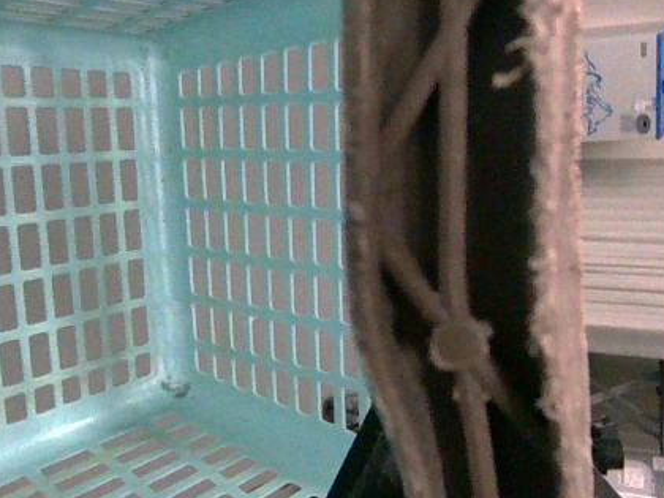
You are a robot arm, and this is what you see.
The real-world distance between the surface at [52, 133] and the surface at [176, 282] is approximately 10.4 centimeters.
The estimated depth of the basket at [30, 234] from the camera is 31.8 centimeters.
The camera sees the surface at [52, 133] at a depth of 31.7 centimeters.
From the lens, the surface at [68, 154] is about 32.5 centimeters away.
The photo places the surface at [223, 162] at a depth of 32.8 centimeters.
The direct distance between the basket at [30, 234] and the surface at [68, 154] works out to 4.4 centimeters.
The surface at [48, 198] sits 32.2 centimeters from the camera.
